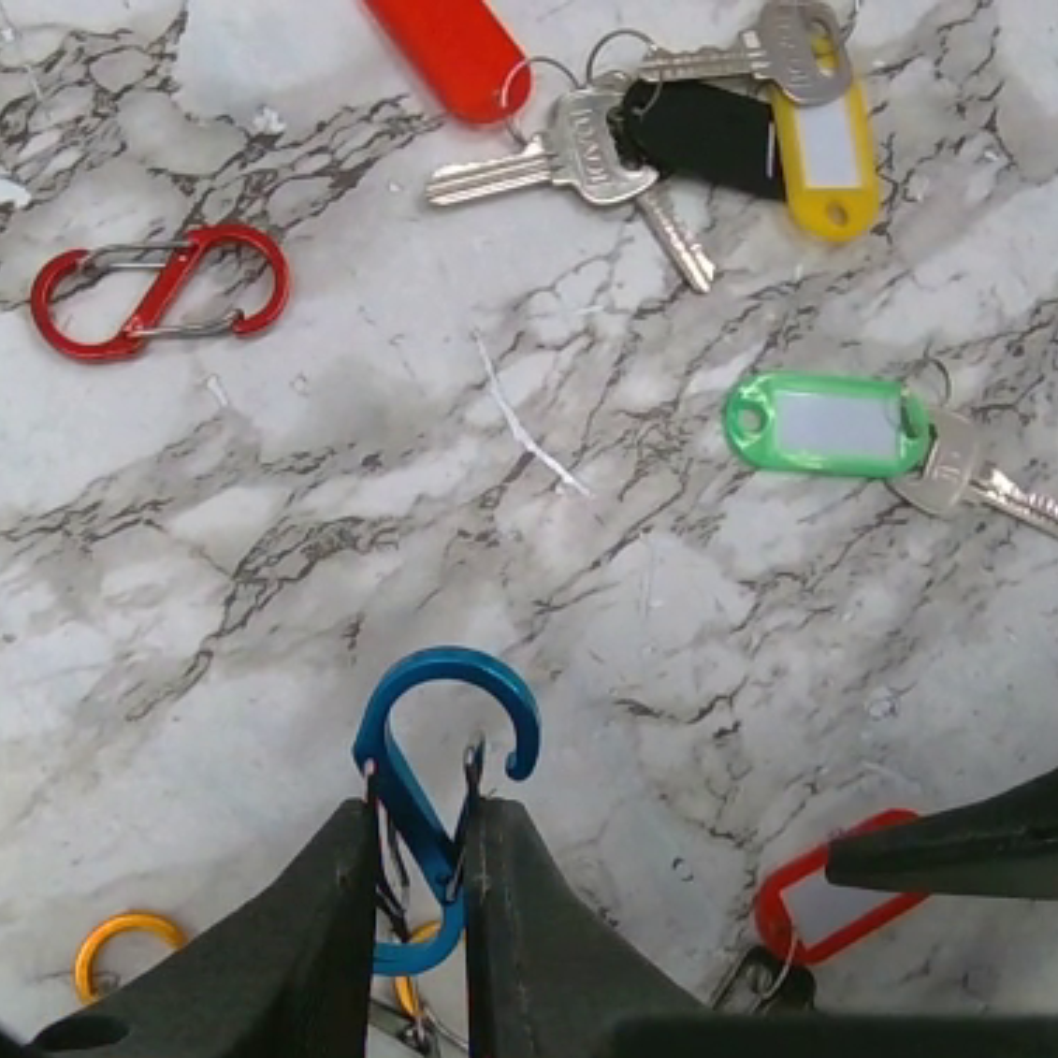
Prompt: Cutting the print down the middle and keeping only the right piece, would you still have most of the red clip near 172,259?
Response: no

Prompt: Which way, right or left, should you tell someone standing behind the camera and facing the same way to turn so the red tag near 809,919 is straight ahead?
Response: right

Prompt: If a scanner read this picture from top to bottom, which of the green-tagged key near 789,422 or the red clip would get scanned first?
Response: the red clip

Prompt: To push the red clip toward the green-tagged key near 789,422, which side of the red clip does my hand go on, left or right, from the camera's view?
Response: left

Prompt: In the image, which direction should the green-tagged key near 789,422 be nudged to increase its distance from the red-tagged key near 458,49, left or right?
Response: right

